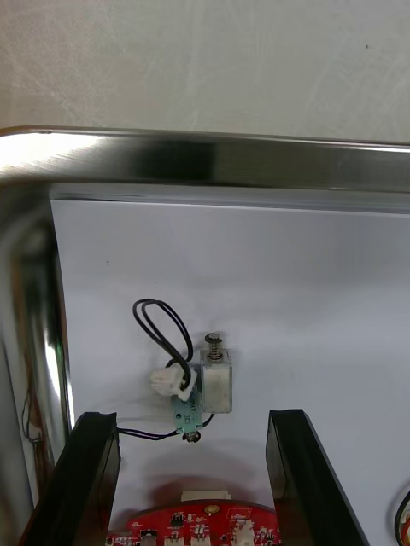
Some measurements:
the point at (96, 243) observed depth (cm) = 10.9
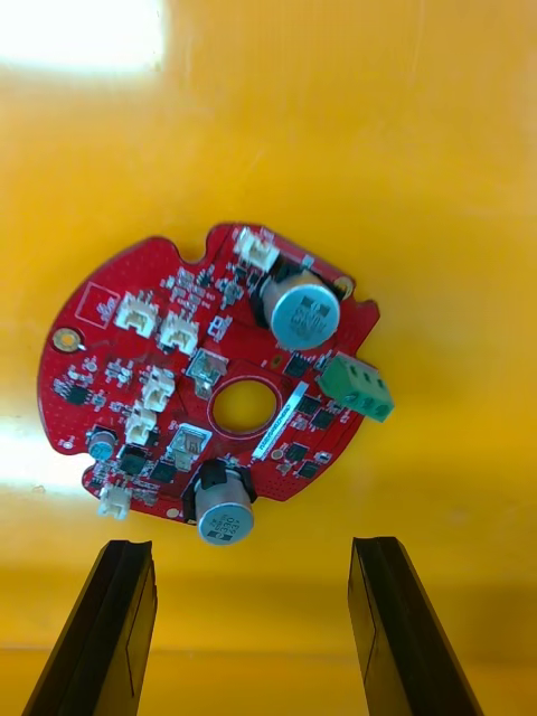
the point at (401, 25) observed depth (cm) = 9.8
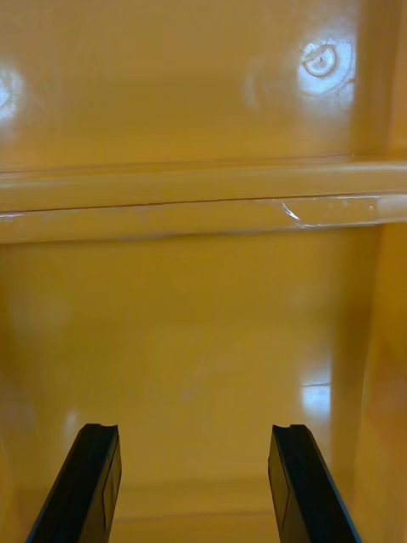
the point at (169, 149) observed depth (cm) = 21.7
